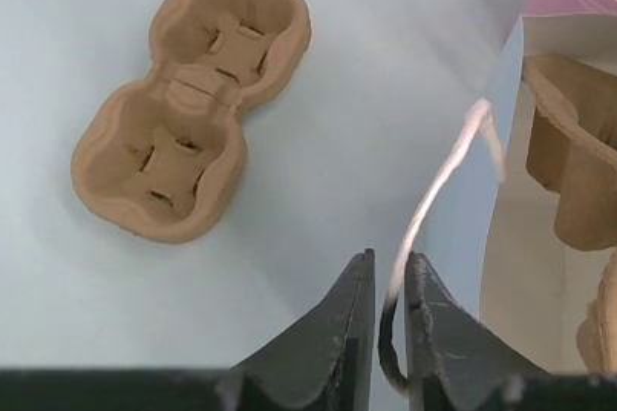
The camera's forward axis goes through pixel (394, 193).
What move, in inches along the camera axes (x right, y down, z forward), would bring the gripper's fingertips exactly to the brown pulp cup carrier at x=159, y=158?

[-6.9, -1.7, 11.8]

